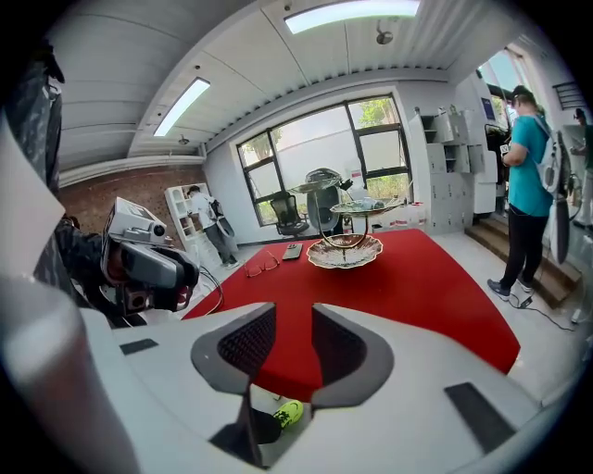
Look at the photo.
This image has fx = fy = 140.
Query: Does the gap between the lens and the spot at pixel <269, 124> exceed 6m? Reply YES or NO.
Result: NO
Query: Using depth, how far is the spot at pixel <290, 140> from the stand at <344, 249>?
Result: 3.07m
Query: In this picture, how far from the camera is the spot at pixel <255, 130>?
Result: 2.57m
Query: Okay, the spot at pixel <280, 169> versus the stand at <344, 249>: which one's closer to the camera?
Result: The stand at <344, 249>
